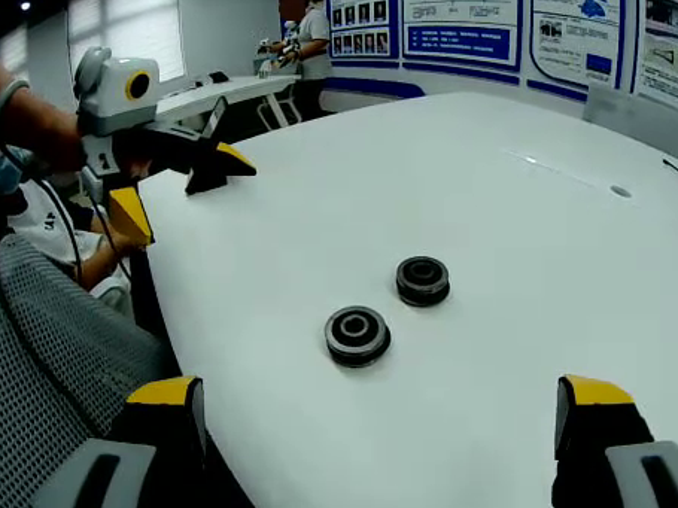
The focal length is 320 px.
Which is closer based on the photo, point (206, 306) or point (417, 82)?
point (206, 306)

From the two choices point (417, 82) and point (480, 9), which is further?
point (417, 82)

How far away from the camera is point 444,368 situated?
0.192 metres

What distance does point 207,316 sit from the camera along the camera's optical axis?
0.251 metres

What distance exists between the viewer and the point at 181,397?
0.307 ft

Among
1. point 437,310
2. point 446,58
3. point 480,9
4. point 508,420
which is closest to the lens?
point 508,420

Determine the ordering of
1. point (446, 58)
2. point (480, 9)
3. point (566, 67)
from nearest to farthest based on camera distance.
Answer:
point (566, 67), point (480, 9), point (446, 58)

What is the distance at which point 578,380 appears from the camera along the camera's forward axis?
0.276 ft

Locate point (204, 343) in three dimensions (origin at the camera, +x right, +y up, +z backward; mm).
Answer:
(-107, -71, -228)

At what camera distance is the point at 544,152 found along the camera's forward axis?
0.495 meters

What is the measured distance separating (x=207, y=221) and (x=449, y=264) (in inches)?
11.60

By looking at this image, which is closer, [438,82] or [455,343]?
[455,343]

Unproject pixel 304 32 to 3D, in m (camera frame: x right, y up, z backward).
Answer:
(-0.304, 1.601, -1.884)

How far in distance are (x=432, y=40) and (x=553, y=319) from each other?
2.693 metres

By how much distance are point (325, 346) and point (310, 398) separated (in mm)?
43

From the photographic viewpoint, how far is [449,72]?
216.0 centimetres

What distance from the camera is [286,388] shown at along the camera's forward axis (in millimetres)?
194

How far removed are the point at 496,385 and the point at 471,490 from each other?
75mm

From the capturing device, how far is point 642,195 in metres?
0.345

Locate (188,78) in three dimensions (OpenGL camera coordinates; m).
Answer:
(-2.075, 2.244, -3.364)

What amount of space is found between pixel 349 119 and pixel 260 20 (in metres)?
4.059

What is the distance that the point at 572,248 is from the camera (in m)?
0.270

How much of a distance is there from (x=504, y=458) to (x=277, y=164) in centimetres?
50.5
